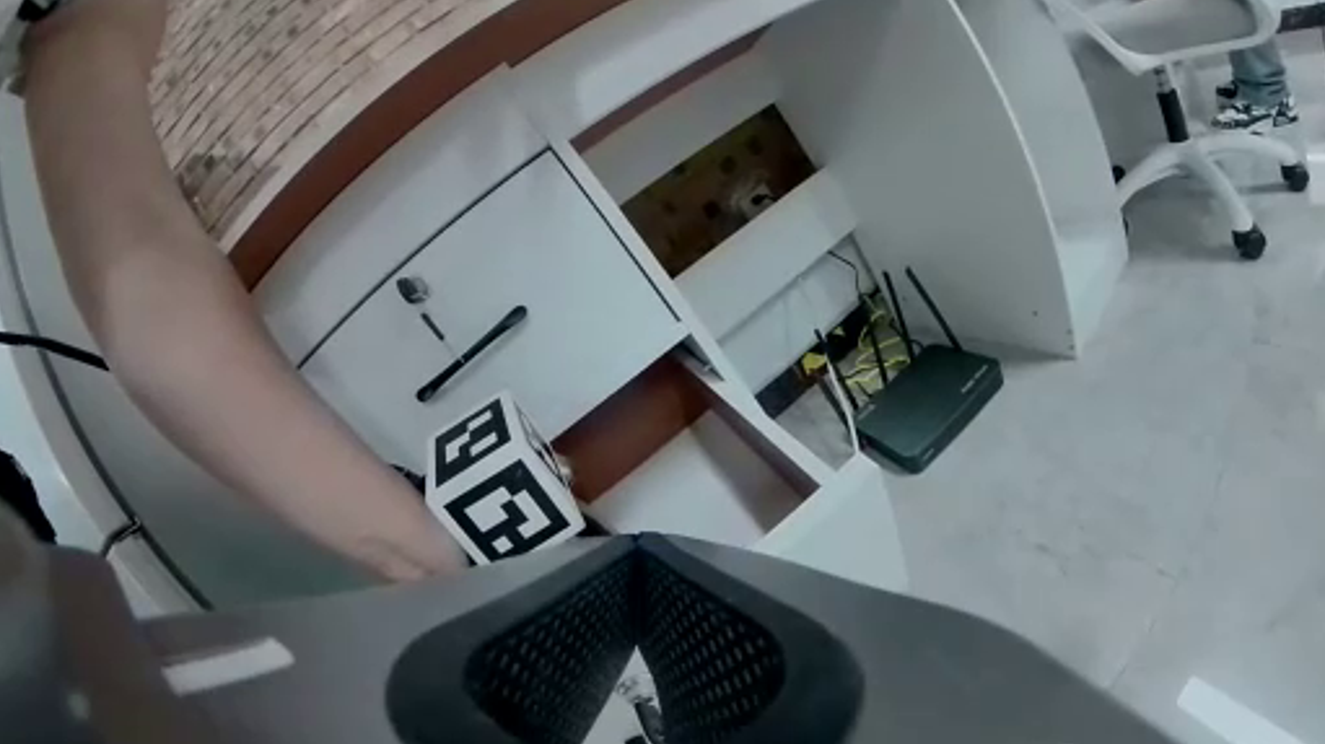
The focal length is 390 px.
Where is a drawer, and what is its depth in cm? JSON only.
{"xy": [535, 244], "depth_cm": 29.0}
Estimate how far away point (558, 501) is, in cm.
21.1
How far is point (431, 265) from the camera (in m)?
0.276
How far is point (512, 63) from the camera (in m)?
0.265
